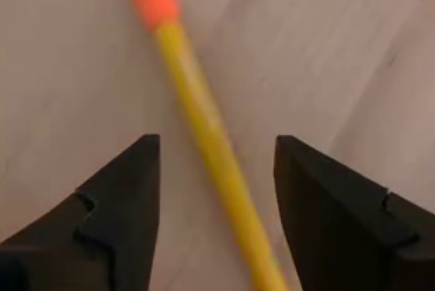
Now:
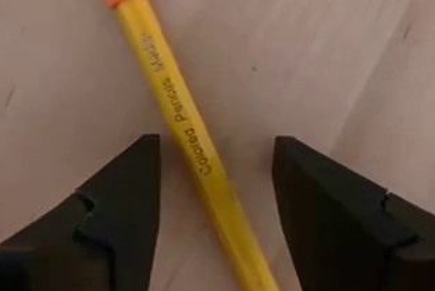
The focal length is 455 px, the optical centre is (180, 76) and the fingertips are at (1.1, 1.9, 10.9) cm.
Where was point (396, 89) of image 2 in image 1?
[384, 106]
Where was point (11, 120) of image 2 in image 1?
[50, 121]
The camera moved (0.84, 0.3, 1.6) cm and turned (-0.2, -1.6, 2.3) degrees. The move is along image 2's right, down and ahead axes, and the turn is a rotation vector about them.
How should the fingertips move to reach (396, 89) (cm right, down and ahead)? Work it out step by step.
Match in image 1: (384, 106)
Lens distortion: small
With the camera's turn undone = (384, 106) rotated by (0.2, 1.6, -2.3) degrees = (400, 96)
Disparity in y = 96 − 89 = 7 px, too small to triangulate
Depth ≈ 10.4 cm
Right of the camera = (x − centre x) × depth ÷ focal length = (396 − 180) × 10.4 ÷ 455 = 4.9 cm
Down from the camera = (y − centre y) × depth ÷ focal length = (89 − 76) × 10.4 ÷ 455 = 0.3 cm
Offset = (right, down, depth) − fingertips = (4.9, 0.3, 10.4) − (1.1, 1.9, 10.9) = (3.8, -1.6, -0.5) cm
Between the fingers? maybe
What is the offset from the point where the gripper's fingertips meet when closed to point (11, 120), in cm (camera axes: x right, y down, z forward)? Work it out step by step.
Match in image 1: (50, 121)
Lens distortion: small
With the camera's turn undone = (50, 121) rotated by (0.2, 1.6, -2.3) degrees = (66, 124)
Disparity in x = 66 − 11 = 55 px
Pixels from centre = 66 − 180 = -114 px
Depth = (focal length × move right − pixels from centre × move ahead) ÷ disparity = (455 × 0.84 − (-114) × 1.6) ÷ 55 = (382.2 − (-182.4)) ÷ 55 = 564.6 ÷ 55 = 10.3 cm
Right of the camera = (x − centre x) × depth ÷ focal length = (11 − 180) × 10.3 ÷ 455 = -3.8 cm
Down from the camera = (y − centre y) × depth ÷ focal length = (120 − 76) × 10.3 ÷ 455 = 1.0 cm
Offset = (right, down, depth) − fingertips = (-3.8, 1.0, 10.3) − (1.1, 1.9, 10.9) = (-4.9, -0.9, -0.6) cm
Between the fingers? maybe
